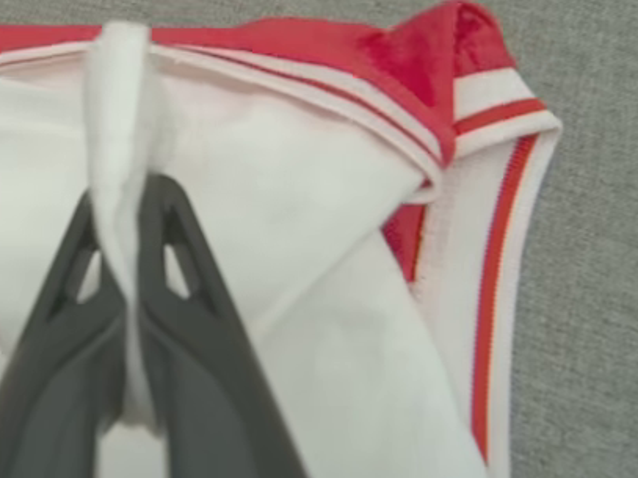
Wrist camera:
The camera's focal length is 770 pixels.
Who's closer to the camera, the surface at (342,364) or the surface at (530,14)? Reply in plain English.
Between the surface at (342,364) and the surface at (530,14), the one more in the foreground is the surface at (342,364).
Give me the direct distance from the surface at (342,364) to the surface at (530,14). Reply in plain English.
Straight-line distance, the surface at (342,364) to the surface at (530,14): 110mm.
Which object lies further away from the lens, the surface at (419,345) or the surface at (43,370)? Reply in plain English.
Between the surface at (419,345) and the surface at (43,370), the more distant from the lens is the surface at (419,345).
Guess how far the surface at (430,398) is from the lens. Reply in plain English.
The surface at (430,398) appears at a camera distance of 166mm.
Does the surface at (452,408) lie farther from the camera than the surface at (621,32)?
no
